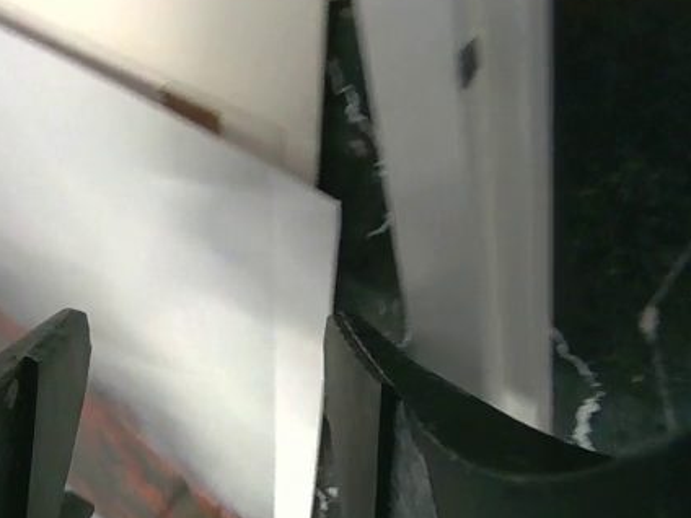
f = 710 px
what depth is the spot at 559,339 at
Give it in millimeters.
Roughly 139 millimeters from the viewpoint.
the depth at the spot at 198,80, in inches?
Estimated at 5.8 inches.
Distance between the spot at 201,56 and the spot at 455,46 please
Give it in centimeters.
I'd say 6.1 centimeters.
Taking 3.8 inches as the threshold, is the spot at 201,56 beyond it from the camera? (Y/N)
Y
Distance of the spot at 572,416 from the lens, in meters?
Roughly 0.150 meters.
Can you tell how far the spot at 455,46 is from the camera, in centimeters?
Its depth is about 10.3 centimeters.
